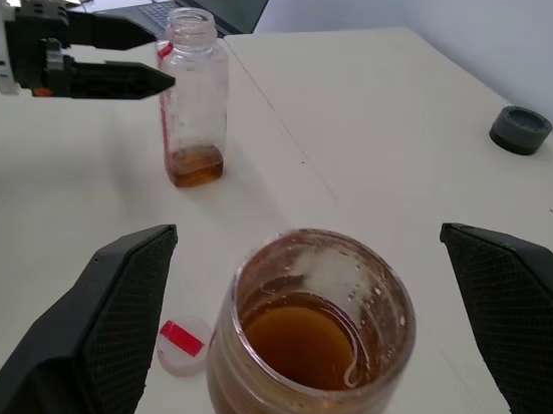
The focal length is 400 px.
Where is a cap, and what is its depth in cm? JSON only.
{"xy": [185, 335], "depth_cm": 27.7}
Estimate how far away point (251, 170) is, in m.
0.432
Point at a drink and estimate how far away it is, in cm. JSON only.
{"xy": [198, 164], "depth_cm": 39.0}
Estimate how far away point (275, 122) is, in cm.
50.5
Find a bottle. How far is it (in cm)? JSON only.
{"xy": [193, 104], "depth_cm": 33.6}
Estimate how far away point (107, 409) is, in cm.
6.3
